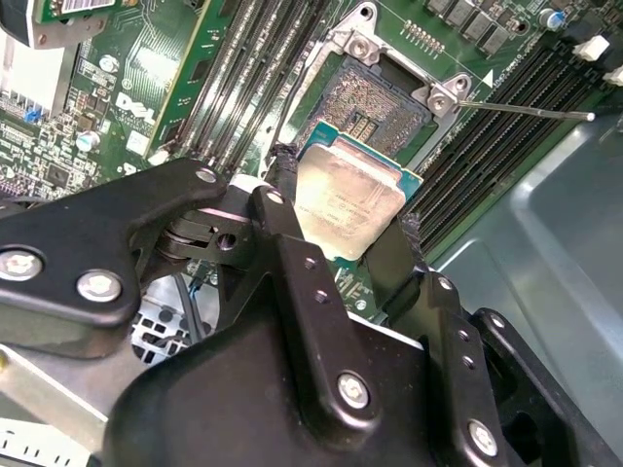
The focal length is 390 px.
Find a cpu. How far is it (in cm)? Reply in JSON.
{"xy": [352, 206], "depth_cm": 14.6}
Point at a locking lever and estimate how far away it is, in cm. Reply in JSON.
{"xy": [526, 110], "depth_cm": 14.3}
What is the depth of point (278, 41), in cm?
17.5
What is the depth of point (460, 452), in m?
0.063
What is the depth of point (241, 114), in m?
0.194
